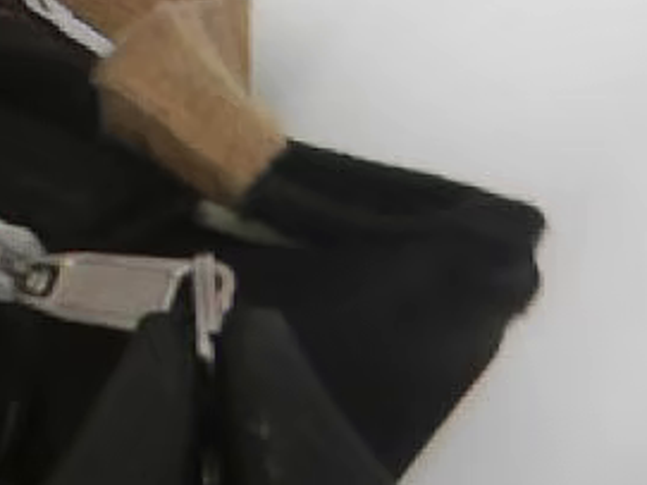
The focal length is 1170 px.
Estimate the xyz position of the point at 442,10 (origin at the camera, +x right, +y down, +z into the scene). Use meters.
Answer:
(0.036, -0.070, 0.356)

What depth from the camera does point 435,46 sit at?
0.353 metres

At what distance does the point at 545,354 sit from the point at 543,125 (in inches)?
2.64

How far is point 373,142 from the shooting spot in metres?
0.346

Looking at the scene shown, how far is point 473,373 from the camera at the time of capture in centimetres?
32.3

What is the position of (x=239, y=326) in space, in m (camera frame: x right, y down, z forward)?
(-0.008, 0.008, 0.114)

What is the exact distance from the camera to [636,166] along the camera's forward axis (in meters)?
0.346

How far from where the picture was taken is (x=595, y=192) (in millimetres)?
344

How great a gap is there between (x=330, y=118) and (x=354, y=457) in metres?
0.261

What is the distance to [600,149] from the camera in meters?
0.347

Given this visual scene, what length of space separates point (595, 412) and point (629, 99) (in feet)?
0.301

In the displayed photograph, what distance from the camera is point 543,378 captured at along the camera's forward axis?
0.331m

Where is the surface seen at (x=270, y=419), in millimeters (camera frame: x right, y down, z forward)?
(-4, 14, 96)

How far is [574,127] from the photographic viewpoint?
0.348m

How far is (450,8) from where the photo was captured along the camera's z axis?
14.03 inches
